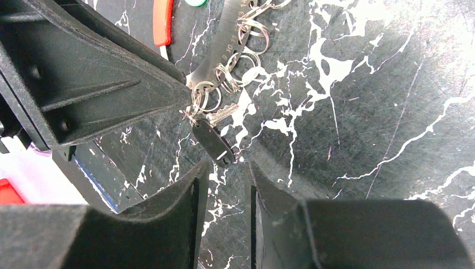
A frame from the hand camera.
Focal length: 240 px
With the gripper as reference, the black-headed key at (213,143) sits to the left.
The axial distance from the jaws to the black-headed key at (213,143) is 4.6 centimeters.
